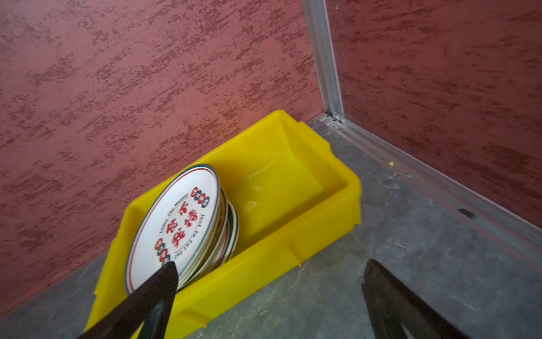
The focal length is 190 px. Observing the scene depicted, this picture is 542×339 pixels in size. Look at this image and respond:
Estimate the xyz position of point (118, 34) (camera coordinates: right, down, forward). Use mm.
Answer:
(-247, -202, 312)

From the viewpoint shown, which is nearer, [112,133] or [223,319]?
[223,319]

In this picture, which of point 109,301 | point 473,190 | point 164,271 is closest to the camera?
point 164,271

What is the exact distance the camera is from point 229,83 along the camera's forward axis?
412 millimetres

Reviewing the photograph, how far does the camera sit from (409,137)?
348 mm

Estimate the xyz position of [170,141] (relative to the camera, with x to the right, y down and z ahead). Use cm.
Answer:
(-21.8, -5.0, 42.8)

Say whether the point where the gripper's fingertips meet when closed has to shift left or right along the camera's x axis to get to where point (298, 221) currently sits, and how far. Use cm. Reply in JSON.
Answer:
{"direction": "right", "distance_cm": 3.4}

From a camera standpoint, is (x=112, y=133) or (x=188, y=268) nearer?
(x=188, y=268)

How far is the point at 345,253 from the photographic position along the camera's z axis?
25.6cm

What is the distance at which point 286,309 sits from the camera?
0.792ft

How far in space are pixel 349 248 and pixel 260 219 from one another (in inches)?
6.00

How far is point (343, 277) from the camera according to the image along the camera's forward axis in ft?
0.79

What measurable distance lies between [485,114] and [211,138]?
45.9cm

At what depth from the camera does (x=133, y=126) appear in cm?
38.6

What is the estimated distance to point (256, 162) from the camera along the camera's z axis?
0.42 m

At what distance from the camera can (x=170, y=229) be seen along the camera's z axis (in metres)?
0.32

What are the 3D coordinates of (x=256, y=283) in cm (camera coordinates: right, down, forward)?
(-1.4, 14.3, 24.3)

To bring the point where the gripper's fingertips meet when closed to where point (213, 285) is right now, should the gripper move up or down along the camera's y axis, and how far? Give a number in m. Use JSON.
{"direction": "down", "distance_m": 0.068}

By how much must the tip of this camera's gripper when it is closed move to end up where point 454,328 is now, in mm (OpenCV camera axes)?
(58, -4, -37)

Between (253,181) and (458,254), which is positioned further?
(253,181)

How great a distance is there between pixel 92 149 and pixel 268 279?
0.41 meters

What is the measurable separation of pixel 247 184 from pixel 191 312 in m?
0.23

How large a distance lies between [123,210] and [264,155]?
1.252 feet

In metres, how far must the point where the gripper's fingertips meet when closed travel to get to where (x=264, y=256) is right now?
0.12

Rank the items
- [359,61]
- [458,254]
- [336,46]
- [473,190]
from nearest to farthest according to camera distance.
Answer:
1. [458,254]
2. [473,190]
3. [359,61]
4. [336,46]

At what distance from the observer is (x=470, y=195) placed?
0.28 meters

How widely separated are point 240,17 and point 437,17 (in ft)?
1.00
